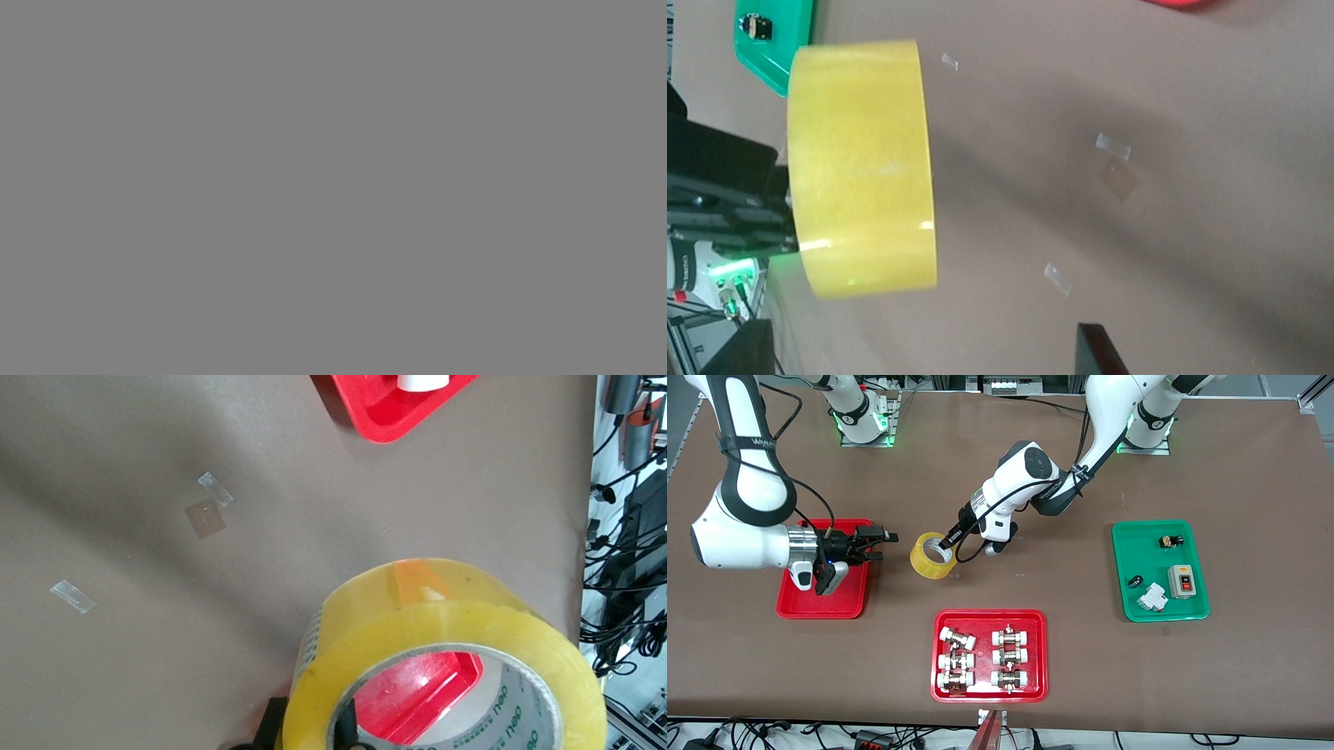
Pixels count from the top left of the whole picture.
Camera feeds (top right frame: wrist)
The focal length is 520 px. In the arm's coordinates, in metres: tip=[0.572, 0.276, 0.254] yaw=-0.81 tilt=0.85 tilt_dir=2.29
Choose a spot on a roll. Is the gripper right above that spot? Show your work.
Roll: at (860, 168)
Where the gripper would land: (1237, 214)
Offset right in the picture: about -0.066 m
Offset up in the picture: about 0.046 m
Picture right, in the arm's axes = (cos(yaw), sin(yaw)) = (cos(-0.81), sin(-0.81)) = (0.689, -0.724)
Picture up, in the arm's axes = (-sin(yaw), cos(yaw)) = (0.724, 0.689)
Move = offset right * picture right + offset up * picture up = -0.066 * (0.689, -0.724) + 0.046 * (0.724, 0.689) = (-0.012, 0.079) m
Goal = tip + move = (0.572, 0.276) + (-0.012, 0.079) = (0.560, 0.355) m
Distance to move = sqrt((-0.012)^2 + 0.079^2) = 0.080 m
Lined up (within 0.02 m)? 0.080 >= 0.02, so no
